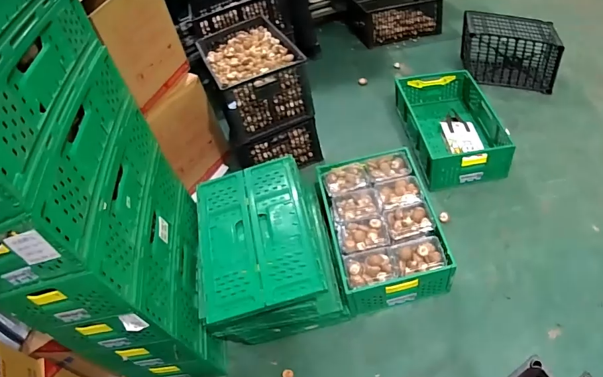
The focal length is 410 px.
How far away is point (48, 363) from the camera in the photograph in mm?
1135

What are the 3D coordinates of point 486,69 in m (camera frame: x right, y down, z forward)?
(1.004, -0.711, 2.061)

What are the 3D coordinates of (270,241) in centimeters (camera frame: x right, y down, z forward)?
(-10.3, 17.1, 133.0)

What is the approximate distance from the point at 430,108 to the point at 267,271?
121.5 cm

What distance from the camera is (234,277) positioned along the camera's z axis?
125.6cm

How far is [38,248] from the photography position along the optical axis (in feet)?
2.199

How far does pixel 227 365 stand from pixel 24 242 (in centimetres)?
94.8

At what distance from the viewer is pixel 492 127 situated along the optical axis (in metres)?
1.719

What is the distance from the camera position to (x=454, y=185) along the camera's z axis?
170.4 centimetres

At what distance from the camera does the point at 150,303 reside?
101.1cm

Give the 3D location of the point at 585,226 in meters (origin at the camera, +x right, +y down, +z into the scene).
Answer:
(1.217, 0.116, 1.444)

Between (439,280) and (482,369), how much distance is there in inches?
14.04

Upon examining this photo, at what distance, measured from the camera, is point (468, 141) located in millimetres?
1810

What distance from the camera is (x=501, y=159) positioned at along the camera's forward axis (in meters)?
1.614

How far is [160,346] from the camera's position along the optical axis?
1.115 m

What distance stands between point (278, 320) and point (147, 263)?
0.450 m
